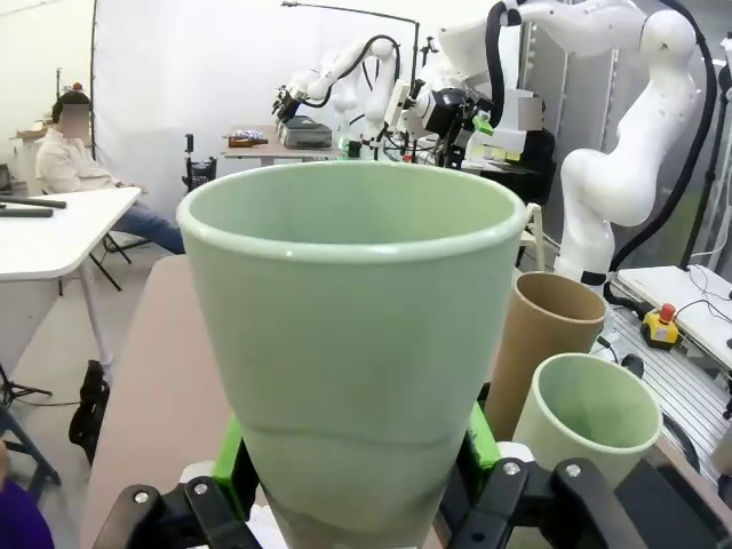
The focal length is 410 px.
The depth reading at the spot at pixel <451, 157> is 61.6 centimetres.
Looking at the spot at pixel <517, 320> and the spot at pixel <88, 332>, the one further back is the spot at pixel <88, 332>.
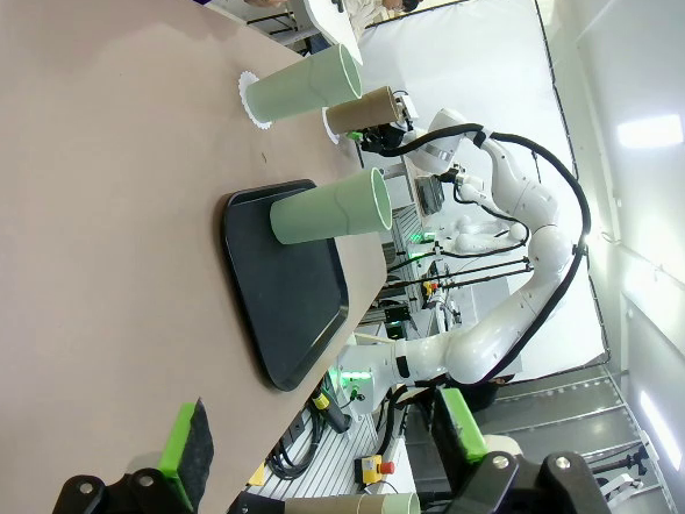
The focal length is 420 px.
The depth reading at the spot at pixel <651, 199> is 274.9 centimetres.
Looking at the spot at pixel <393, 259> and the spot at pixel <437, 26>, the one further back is the spot at pixel <437, 26>.
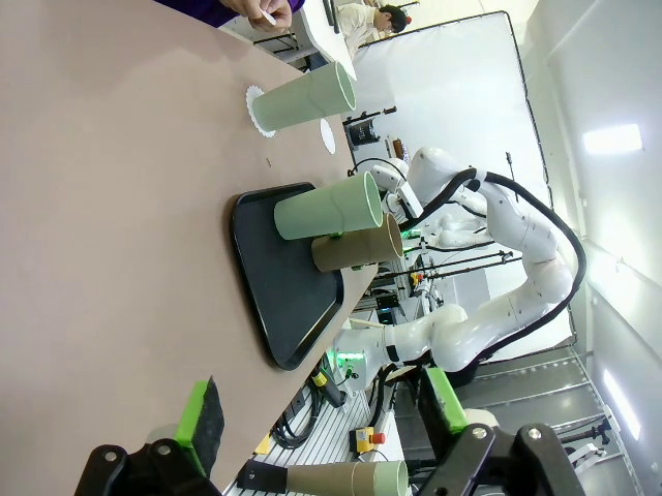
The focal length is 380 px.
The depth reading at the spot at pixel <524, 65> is 327.0 centimetres.
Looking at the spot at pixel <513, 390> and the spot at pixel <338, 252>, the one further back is the spot at pixel <513, 390>.
